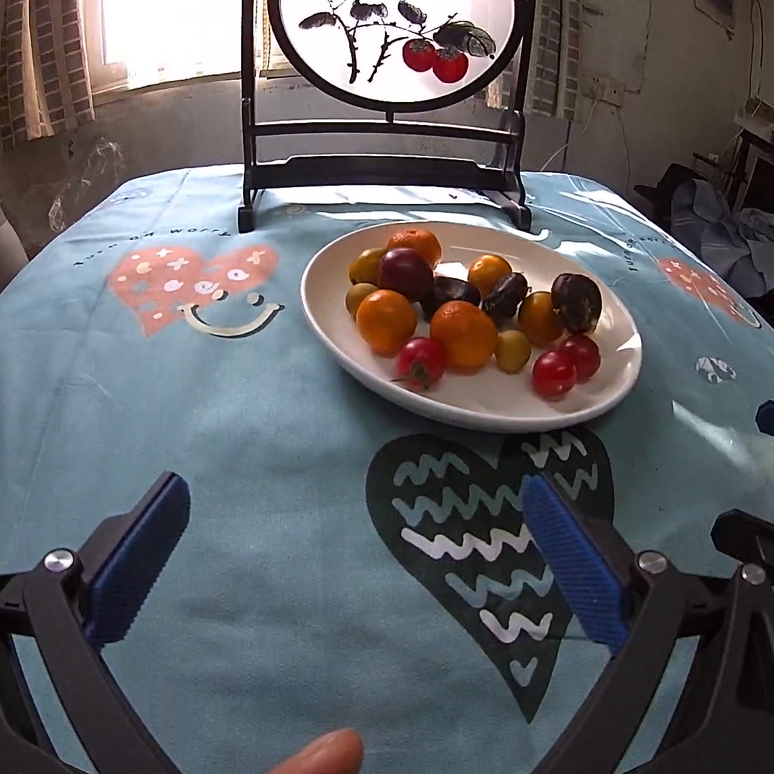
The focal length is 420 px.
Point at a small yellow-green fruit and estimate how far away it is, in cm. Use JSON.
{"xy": [511, 352], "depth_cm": 25.6}
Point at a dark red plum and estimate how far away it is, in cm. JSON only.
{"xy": [405, 271], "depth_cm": 27.7}
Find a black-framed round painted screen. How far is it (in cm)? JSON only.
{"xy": [388, 63], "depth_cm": 40.5}
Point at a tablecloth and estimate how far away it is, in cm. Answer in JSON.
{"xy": [219, 435], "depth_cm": 22.1}
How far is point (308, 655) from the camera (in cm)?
13.8
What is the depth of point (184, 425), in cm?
22.4
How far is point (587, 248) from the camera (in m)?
0.432
